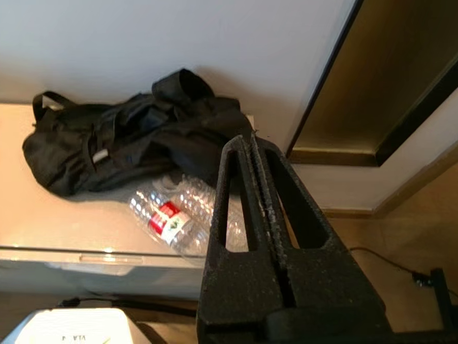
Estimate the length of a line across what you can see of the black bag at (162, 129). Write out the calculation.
Physical span ≈ 44.6 cm
Edge pixels: (25, 139), (249, 124)
Span in the image = √((249 - 25)² + (139 - 124)²) = 225 px
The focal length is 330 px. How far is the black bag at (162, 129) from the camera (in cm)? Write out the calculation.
Distance from the camera = focal length · physical span / span in the image = 330 · 44.6 / 225 = 65.4 cm
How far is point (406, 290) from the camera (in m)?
1.47
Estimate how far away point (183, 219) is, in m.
0.60
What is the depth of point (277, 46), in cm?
62.6
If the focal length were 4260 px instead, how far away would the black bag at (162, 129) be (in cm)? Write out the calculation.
Distance from the camera = focal length · physical span / span in the image = 4260 · 44.6 / 225 = 844.4 cm
